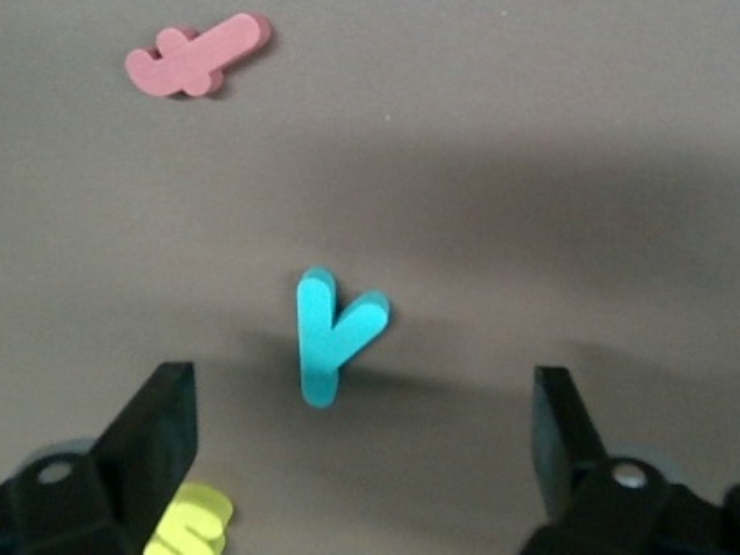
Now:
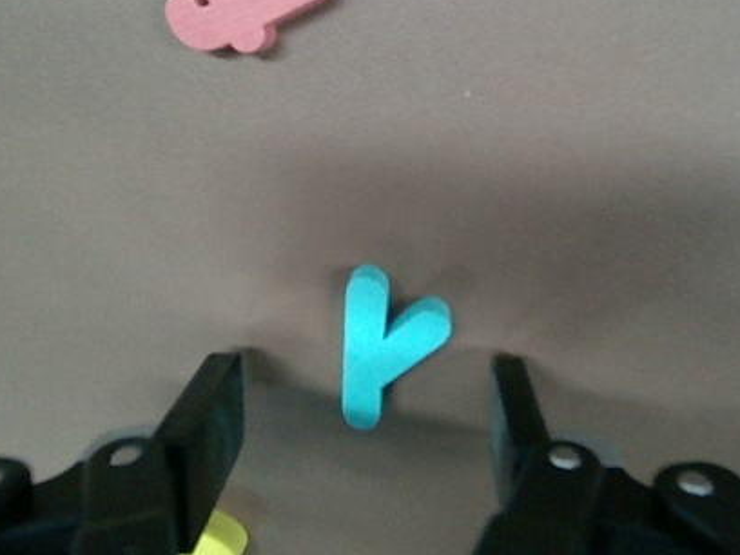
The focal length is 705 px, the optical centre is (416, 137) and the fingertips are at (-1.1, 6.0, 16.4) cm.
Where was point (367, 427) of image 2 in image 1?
[325, 404]
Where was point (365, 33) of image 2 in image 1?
[297, 71]
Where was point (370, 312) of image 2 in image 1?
[319, 309]
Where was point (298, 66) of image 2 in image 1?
[243, 102]
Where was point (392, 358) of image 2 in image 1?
[342, 344]
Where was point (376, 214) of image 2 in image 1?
[319, 224]
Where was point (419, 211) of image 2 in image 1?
[357, 218]
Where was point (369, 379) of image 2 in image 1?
[324, 362]
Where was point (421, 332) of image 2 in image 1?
[365, 321]
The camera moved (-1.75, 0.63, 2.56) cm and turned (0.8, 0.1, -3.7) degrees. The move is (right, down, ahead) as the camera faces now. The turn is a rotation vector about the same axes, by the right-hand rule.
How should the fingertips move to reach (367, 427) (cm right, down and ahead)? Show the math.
In image 1: (325, 404)
Lens distortion: small
With the camera's turn undone = (325, 404) rotated by (-0.8, -0.1, 3.7) degrees = (306, 409)
Shift in x = 306 - 367 = -61 px
Pixels from centre = 306 - 416 = -110 px
Depth = (focal length × move right - pixels from centre × move ahead) / shift = (705 × (-1.75) - (-110) × 2.56) / (-61) = (-1233.75 - (-281.6)) / (-61) = -952.15 / (-61) = 15.6 cm
Right of the camera = (x - centre x) × depth / focal length = (367 - 416) × 15.6 / 705 = -1.1 cm
Down from the camera = (y - centre y) × depth / focal length = (427 - 137) × 15.6 / 705 = 6.4 cm
Offset = (right, down, depth) - fingertips = (-1.1, 6.4, 15.6) - (-1.1, 6.0, 16.4) = (0.0, 0.4, -0.8) cm
Would the fingertips close on that exact spot? yes
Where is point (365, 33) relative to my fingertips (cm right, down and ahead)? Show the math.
In image 1: (297, 71)
Lens distortion: small
With the camera's turn undone = (297, 71) rotated by (-0.8, -0.1, 3.7) degrees = (300, 73)
Shift in x = 300 - 365 = -65 px
Pixels from centre = 300 - 416 = -116 px
Depth = (focal length × move right - pixels from centre × move ahead) / shift = (705 × (-1.75) - (-116) × 2.56) / (-65) = (-1233.75 - (-296.96)) / (-65) = -936.79 / (-65) = 14.4 cm
Right of the camera = (x - centre x) × depth / focal length = (365 - 416) × 14.4 / 705 = -1.0 cm
Down from the camera = (y - centre y) × depth / focal length = (33 - 137) × 14.4 / 705 = -2.1 cm
Offset = (right, down, depth) - fingertips = (-1.0, -2.1, 14.4) - (-1.1, 6.0, 16.4) = (0.1, -8.1, -2.0) cm
Would the fingertips close on that exact spot? no
